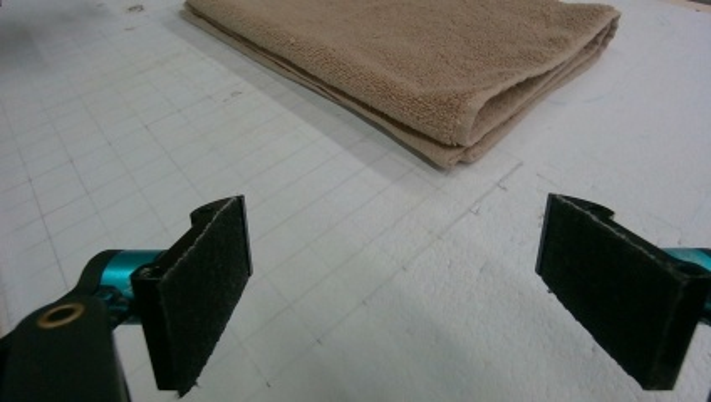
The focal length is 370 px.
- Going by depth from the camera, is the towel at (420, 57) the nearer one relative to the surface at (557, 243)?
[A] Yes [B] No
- [B]
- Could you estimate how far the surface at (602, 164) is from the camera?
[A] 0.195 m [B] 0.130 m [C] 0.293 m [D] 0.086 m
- [A]
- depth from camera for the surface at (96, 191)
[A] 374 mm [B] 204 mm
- [B]
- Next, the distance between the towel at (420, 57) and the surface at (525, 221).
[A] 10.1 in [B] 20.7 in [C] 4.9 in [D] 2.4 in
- [C]
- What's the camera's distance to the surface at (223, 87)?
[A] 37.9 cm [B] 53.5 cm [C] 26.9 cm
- [C]
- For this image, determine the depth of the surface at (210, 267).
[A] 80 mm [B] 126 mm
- [A]
